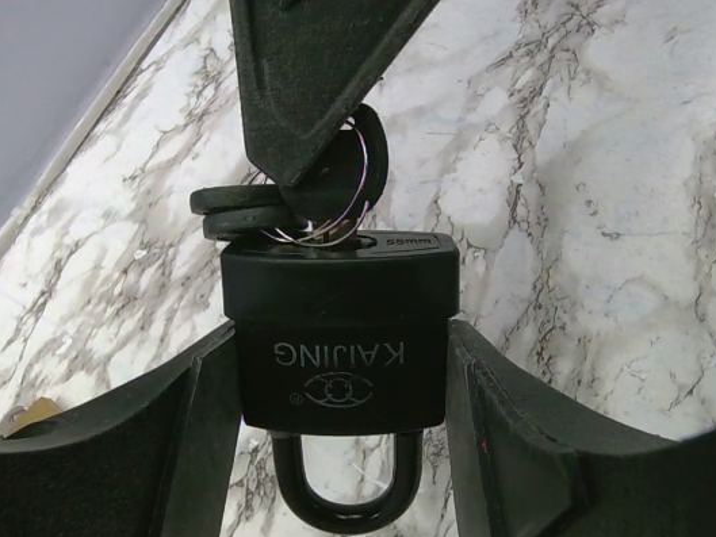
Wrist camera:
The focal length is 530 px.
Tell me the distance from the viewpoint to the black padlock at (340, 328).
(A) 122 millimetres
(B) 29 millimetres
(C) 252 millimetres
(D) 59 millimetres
(A) 122 millimetres
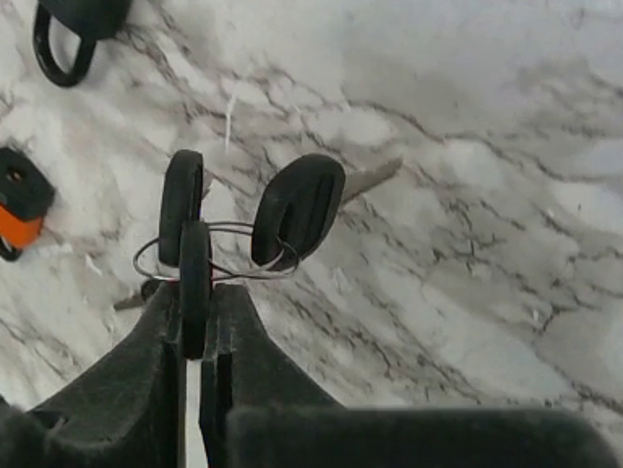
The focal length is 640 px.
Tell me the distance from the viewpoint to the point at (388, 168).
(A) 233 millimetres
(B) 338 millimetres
(A) 233 millimetres
